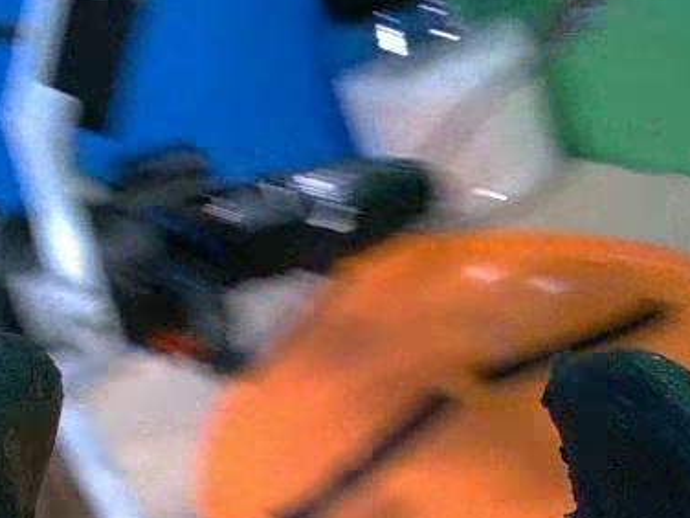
From the camera, how far is the point at (329, 213), in cm? No need to be exact. Return JSON. -> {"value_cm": 24}
Calculate the distance from the point at (178, 292) to the point at (641, 292). Answer in cm. No need to be exact. Return JSON. -> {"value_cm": 21}
camera to the point at (178, 292) longer than camera to the point at (15, 408)? Return JSON. -> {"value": true}
How much further away from here is the point at (353, 223) than the point at (63, 46), in cm? No need to be exact. Return JSON. -> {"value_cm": 5}
In this photo, does the point at (641, 292) lie less than 20cm from the point the shot was taken from? Return JSON. -> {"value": false}
What's the straight distance from the point at (15, 408) over to the point at (65, 300), in cm? No need to be exact. Return JSON. -> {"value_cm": 13}
Tell me the distance between the point at (63, 46) and the point at (353, 223). Answer in cm. No need to be exact. Return JSON. -> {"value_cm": 10}
The point at (65, 300) closer than 10cm to the lens? Return JSON. -> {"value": false}
